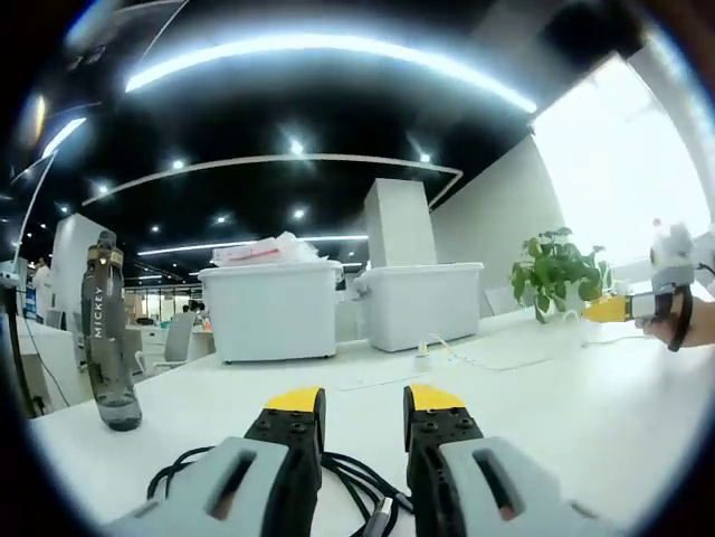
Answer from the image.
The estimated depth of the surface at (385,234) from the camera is 3.03 m.
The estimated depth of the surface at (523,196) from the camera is 2.36 m.
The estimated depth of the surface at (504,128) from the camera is 2.20 m.
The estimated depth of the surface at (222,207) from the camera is 3.52 m.
